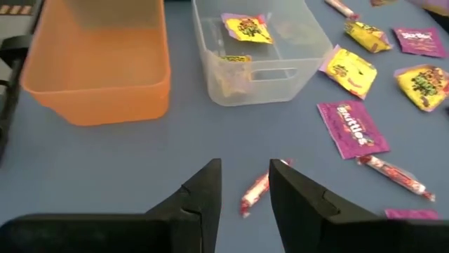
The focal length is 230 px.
quick one: in the image, would the magenta packet near 358,137 go down or up to get to the yellow packet near 370,37?

up

is the yellow packet near 370,37 right of your jaws?

yep

For avoiding the magenta packet near 358,137, which lateral direction is correct for the gripper?

left

